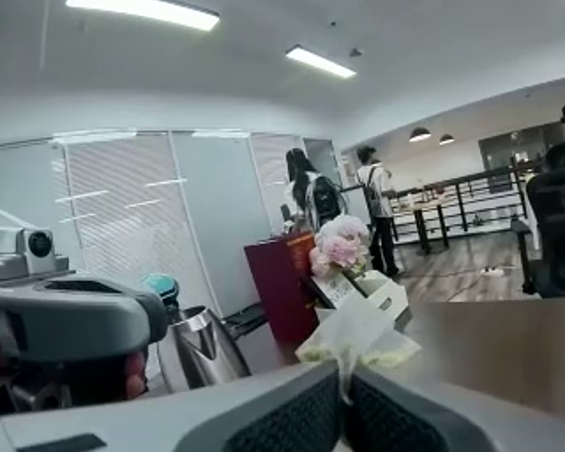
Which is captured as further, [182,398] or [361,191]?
[361,191]

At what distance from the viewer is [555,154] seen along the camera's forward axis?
72.9cm

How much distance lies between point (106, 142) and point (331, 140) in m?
3.682

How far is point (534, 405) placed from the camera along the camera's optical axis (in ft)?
0.680

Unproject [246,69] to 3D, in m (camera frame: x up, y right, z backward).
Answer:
(2.362, -0.626, -3.846)

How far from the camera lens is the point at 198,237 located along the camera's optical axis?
3.056m

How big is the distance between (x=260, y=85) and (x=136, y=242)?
9.391 ft

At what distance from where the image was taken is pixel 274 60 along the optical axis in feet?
12.555

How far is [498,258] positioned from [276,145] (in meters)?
3.449

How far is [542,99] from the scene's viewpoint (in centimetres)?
295.8

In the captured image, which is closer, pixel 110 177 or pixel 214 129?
pixel 110 177

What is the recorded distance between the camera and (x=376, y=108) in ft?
14.245

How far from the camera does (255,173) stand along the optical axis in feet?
12.183

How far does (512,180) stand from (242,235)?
4.445m

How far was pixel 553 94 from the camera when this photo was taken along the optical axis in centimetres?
279.4

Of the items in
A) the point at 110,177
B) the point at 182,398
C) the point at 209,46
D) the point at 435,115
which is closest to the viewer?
the point at 182,398

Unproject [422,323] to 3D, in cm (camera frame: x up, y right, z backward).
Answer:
(-23.3, 32.0, -54.0)

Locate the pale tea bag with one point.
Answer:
[354, 332]
